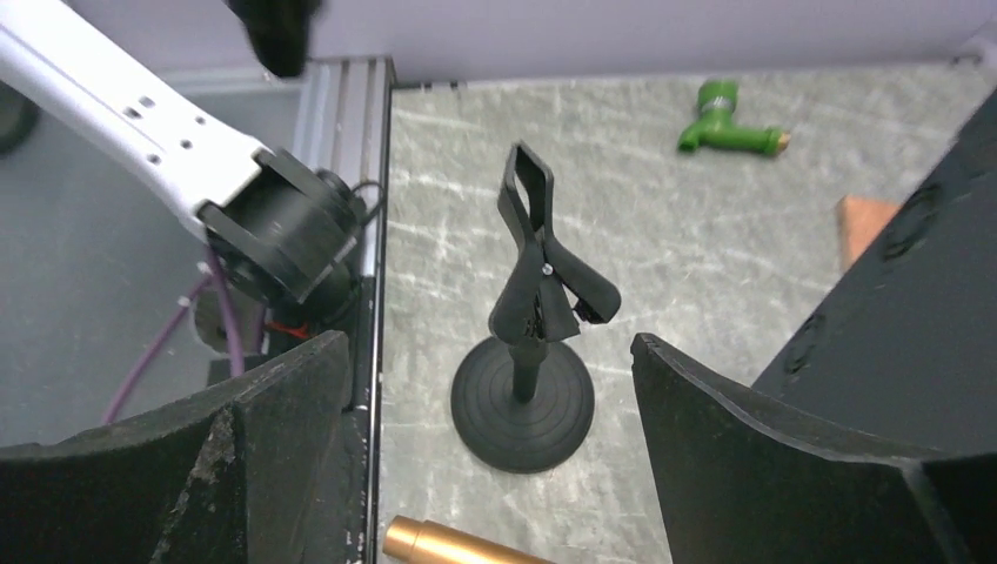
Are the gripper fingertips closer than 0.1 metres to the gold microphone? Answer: Nope
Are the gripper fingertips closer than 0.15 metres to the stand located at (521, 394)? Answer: Nope
